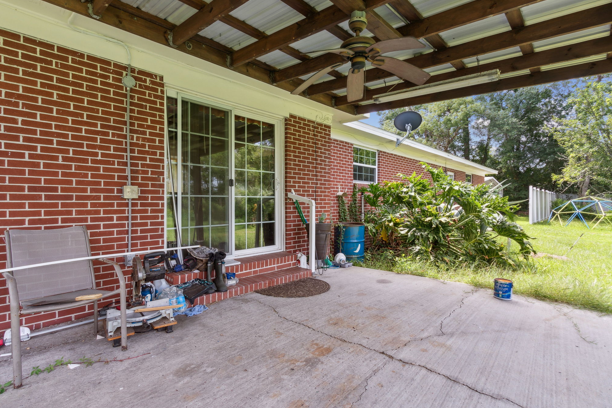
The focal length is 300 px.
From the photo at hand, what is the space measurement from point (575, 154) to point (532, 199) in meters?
8.11

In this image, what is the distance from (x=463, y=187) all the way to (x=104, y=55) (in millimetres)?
5328

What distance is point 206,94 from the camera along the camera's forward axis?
3719mm

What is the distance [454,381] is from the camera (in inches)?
73.3

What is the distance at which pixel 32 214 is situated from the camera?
8.19 feet

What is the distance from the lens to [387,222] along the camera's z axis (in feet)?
18.1

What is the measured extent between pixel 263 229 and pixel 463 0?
3.53m

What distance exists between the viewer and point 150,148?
318 cm

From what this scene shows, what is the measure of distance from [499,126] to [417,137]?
5.48m

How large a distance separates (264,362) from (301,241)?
2.90 m

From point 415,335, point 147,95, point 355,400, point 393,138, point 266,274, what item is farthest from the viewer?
point 393,138

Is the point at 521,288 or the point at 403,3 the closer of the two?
the point at 403,3

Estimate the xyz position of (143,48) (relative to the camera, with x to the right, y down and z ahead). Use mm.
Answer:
(-1704, -1627, 3124)

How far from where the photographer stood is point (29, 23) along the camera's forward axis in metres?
2.49

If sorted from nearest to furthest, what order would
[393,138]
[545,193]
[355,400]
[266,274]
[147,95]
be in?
[355,400] → [147,95] → [266,274] → [393,138] → [545,193]

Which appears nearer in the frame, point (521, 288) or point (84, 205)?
point (84, 205)

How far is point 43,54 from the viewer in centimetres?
256

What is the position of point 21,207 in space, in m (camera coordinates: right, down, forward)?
(-2.34, 0.03, 2.45)

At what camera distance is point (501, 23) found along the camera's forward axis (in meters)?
2.97

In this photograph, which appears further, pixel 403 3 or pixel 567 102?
pixel 567 102

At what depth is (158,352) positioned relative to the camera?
7.16ft

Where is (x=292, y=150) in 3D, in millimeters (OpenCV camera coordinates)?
(-223, -860, 4792)

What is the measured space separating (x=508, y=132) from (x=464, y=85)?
21198 mm
